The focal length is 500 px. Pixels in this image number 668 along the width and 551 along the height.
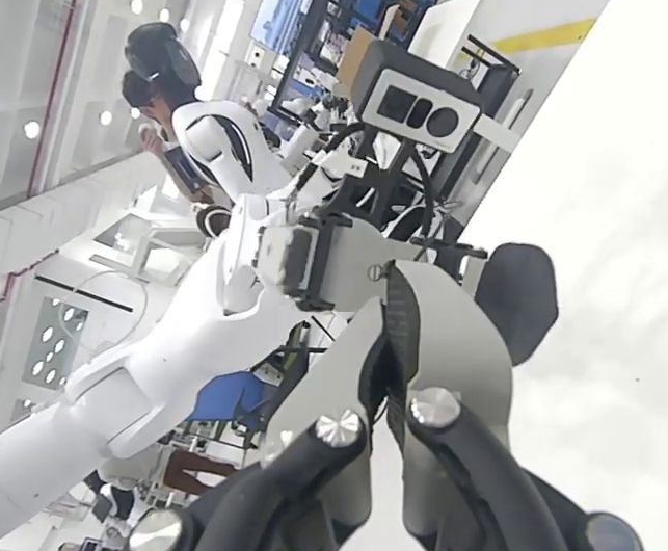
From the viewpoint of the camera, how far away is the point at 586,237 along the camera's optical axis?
0.341 m

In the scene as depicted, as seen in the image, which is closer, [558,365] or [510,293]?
[510,293]

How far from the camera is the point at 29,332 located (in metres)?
5.594

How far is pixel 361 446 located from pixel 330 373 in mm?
18

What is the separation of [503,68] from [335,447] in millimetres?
2622

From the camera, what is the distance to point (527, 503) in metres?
0.063

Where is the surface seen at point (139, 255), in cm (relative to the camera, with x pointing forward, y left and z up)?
(585.6, 218.9, 22.5)

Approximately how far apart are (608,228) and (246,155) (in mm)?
1478

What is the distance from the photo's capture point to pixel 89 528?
529.7 centimetres

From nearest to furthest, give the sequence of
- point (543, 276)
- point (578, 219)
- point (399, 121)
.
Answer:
point (543, 276) → point (399, 121) → point (578, 219)

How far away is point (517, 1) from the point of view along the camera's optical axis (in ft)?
8.814

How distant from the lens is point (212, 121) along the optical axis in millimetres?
1623

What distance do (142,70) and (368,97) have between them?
1657 millimetres

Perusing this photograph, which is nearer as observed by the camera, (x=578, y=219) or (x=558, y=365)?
(x=558, y=365)

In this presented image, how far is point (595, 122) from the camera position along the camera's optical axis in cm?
39.2

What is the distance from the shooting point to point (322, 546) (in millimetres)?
83

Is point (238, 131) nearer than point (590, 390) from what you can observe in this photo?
No

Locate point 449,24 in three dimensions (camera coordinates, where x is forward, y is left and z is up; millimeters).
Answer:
(1457, -377, 774)

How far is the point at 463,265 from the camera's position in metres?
0.226

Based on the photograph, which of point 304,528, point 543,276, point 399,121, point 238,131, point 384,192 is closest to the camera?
point 304,528

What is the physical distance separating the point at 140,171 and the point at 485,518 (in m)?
6.750

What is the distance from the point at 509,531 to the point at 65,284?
20.800ft

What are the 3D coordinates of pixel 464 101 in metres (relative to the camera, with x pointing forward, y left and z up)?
(0.250, -0.074, 0.093)
